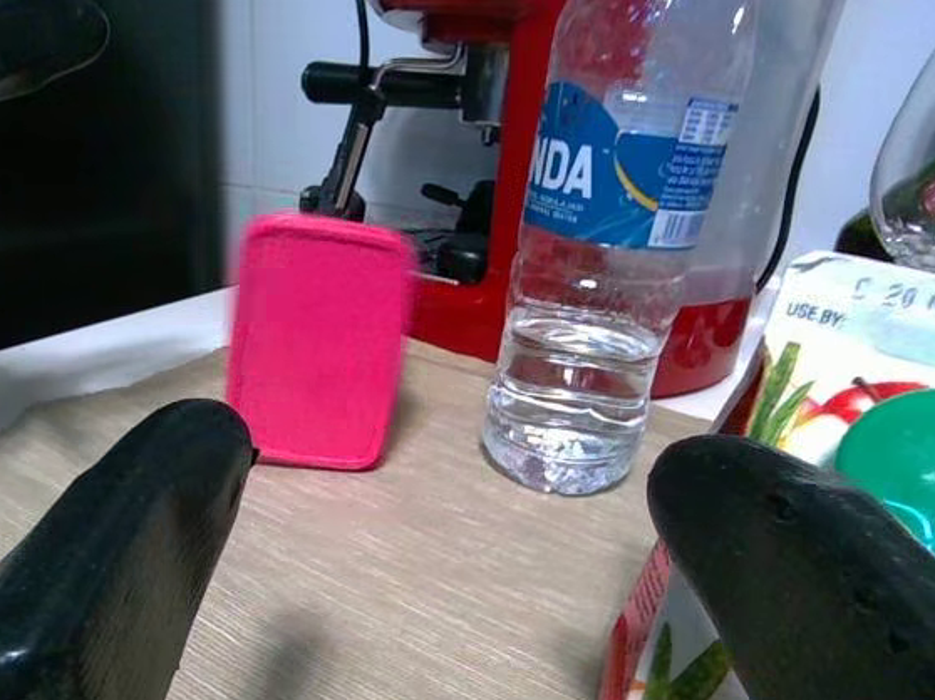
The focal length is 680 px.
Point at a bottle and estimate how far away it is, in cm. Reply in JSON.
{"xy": [647, 74], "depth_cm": 20.3}
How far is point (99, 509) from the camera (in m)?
0.069
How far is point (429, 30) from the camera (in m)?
0.363
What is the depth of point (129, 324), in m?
0.415
